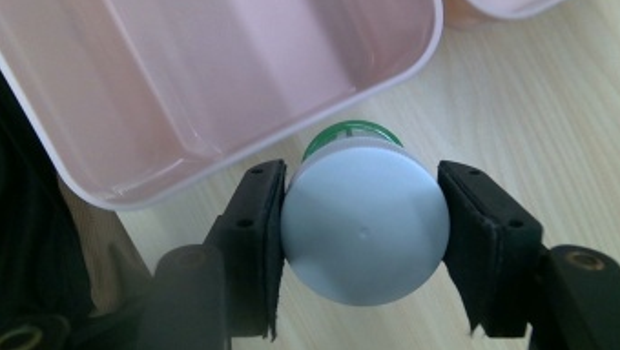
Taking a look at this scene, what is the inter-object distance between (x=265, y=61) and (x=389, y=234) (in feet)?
0.696

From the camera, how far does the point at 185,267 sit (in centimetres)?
6.7

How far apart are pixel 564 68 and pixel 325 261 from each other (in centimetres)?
26.9

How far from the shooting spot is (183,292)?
0.062 m

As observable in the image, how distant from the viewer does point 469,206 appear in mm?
80

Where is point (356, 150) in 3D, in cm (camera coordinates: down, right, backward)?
(-0.5, 1.0, -8.6)

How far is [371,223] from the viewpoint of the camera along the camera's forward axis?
0.087 meters

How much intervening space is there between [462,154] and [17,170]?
1.142 ft

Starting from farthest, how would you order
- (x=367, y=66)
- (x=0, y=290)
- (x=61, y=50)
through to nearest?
(x=0, y=290), (x=367, y=66), (x=61, y=50)

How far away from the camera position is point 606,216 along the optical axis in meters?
0.287

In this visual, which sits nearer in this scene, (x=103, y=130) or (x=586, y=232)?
(x=103, y=130)

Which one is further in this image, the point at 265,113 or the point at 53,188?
the point at 53,188

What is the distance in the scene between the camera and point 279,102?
277 mm

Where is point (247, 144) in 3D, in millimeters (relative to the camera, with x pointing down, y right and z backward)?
(-21, -44, -279)

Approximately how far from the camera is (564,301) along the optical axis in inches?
2.34

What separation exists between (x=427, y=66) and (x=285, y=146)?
0.113 m

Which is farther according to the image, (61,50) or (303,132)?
(303,132)

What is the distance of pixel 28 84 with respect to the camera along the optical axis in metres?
0.154

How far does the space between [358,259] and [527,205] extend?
246 millimetres

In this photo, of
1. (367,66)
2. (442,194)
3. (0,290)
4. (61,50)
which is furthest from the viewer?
(0,290)

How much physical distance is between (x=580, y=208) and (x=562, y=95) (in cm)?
8.5

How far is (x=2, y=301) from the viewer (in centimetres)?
32.9

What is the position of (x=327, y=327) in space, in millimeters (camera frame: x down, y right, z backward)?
(114, 13, -299)
